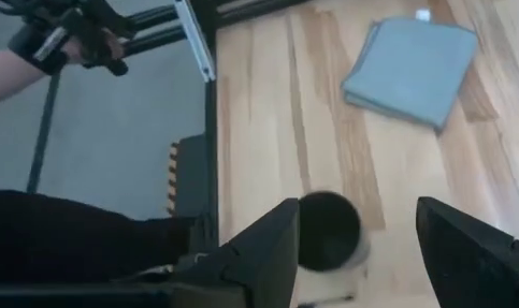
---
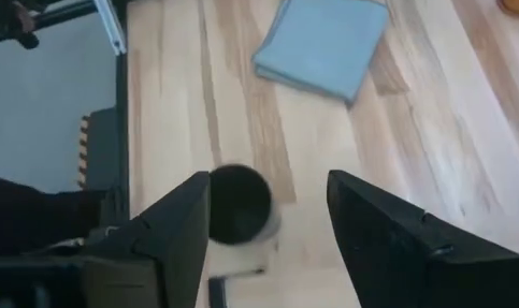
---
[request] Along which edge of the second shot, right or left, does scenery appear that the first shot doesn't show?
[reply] Right.
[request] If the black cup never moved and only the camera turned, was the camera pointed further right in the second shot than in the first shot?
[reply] Yes.
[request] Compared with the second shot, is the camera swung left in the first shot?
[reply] Yes.
